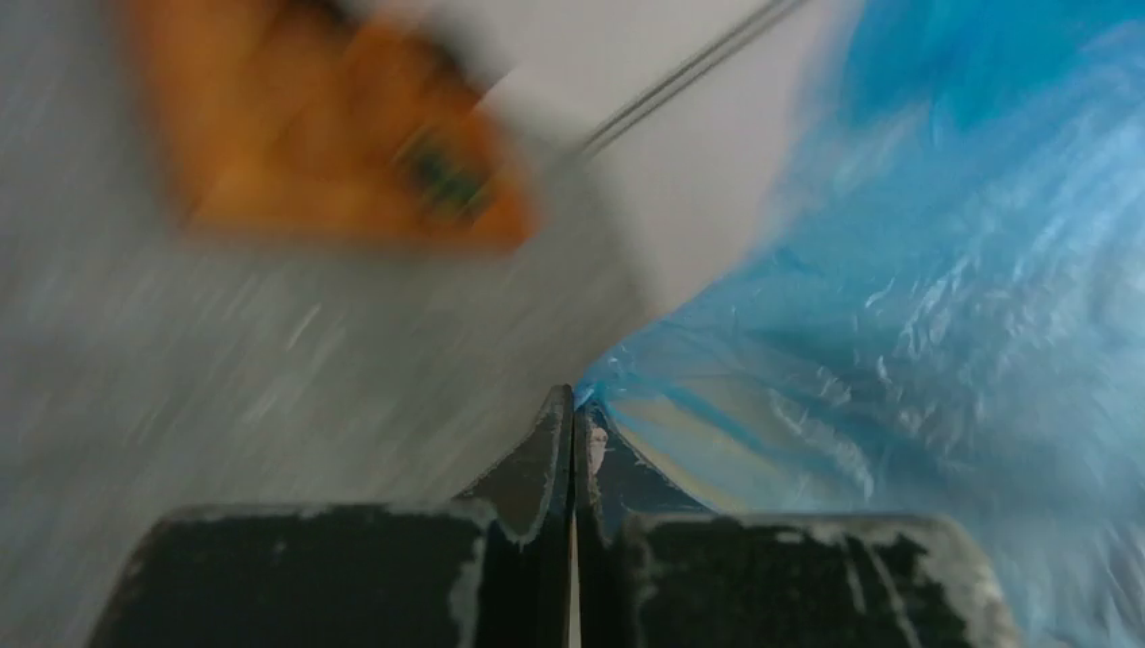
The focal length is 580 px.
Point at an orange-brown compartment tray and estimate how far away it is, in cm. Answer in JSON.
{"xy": [331, 141], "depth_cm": 54.8}
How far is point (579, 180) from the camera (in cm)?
98.2
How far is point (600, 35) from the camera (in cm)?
80.4
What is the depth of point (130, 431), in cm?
33.1
